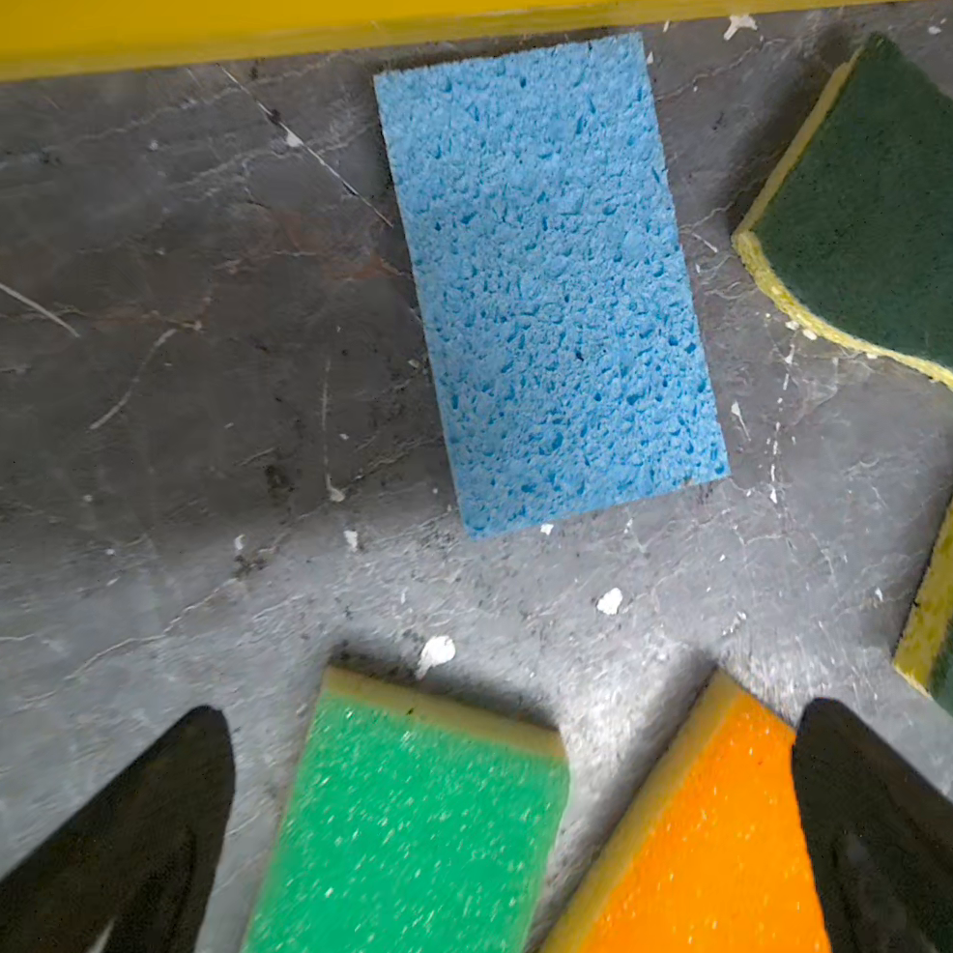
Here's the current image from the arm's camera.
What would you say the width of the blue sponge @ (527, 158) is (metres)?
=> About 0.073 meters.
From where this photo was taken, how far away is the blue sponge @ (527, 158) (metres)?
=> About 0.178 meters.
